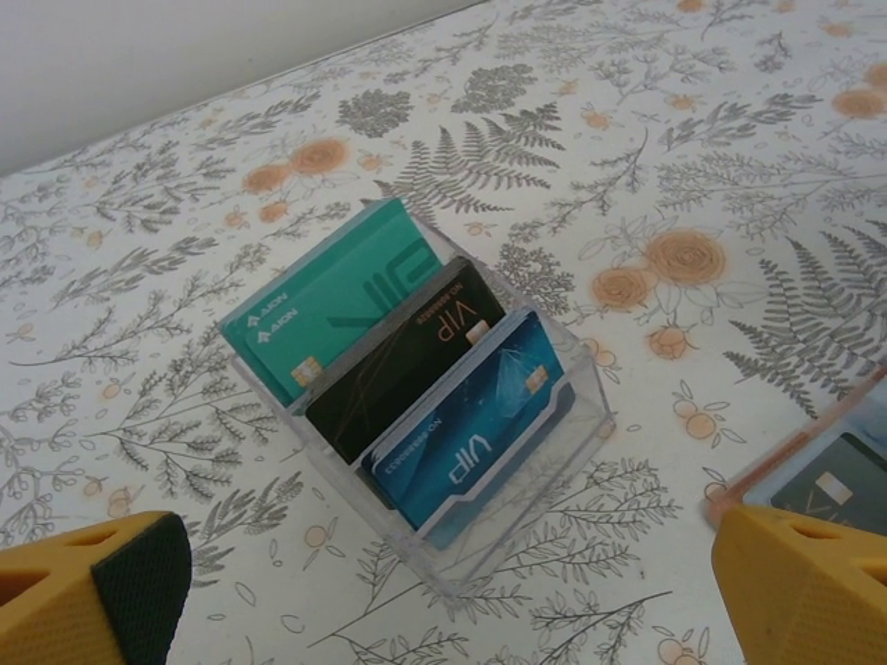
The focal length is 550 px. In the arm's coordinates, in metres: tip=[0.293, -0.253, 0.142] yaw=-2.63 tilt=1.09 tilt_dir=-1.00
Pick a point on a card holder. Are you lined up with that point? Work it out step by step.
Card holder: at (460, 546)
Going straight down, the gripper lands at: (497, 643)
Offset right in the image: about -0.012 m
Offset up in the image: about 0.034 m
Image right, in the arm's axes = (cos(yaw), sin(yaw)) = (cos(-2.63), sin(-2.63)) = (-0.872, -0.490)
Image up, in the arm's axes = (-sin(yaw), cos(yaw)) = (0.490, -0.872)
Move = offset right * image right + offset up * image up = -0.012 * (-0.872, -0.490) + 0.034 * (0.490, -0.872) = (0.027, -0.024) m
New position = tip + move = (0.293, -0.253) + (0.027, -0.024) = (0.320, -0.277) m
Distance to move = sqrt(0.027^2 + (-0.024)^2) = 0.036 m
Lined up (within 0.02 m)? 0.036 >= 0.02, so no
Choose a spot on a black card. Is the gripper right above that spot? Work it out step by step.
Black card: at (839, 488)
Going straight down, the gripper lands at: (497, 643)
Offset right in the image: about 0.135 m
Offset up in the image: about 0.046 m
Image right, in the arm's axes = (cos(yaw), sin(yaw)) = (cos(-2.63), sin(-2.63)) = (-0.872, -0.490)
Image up, in the arm's axes = (-sin(yaw), cos(yaw)) = (0.490, -0.872)
Move = offset right * image right + offset up * image up = 0.135 * (-0.872, -0.490) + 0.046 * (0.490, -0.872) = (-0.095, -0.106) m
New position = tip + move = (0.293, -0.253) + (-0.095, -0.106) = (0.198, -0.359) m
Distance to move = sqrt((-0.095)^2 + (-0.106)^2) = 0.142 m
Lined up (within 0.02 m)? 0.142 >= 0.02, so no
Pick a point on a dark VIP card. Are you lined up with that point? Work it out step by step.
Dark VIP card: at (365, 391)
Going straight down, the gripper lands at: (497, 643)
Offset right in the image: about -0.041 m
Offset up in the image: about 0.079 m
Image right, in the arm's axes = (cos(yaw), sin(yaw)) = (cos(-2.63), sin(-2.63)) = (-0.872, -0.490)
Image up, in the arm's axes = (-sin(yaw), cos(yaw)) = (0.490, -0.872)
Move = offset right * image right + offset up * image up = -0.041 * (-0.872, -0.490) + 0.079 * (0.490, -0.872) = (0.074, -0.049) m
New position = tip + move = (0.293, -0.253) + (0.074, -0.049) = (0.367, -0.302) m
Distance to move = sqrt(0.074^2 + (-0.049)^2) = 0.089 m
Lined up (within 0.02 m)? 0.089 >= 0.02, so no
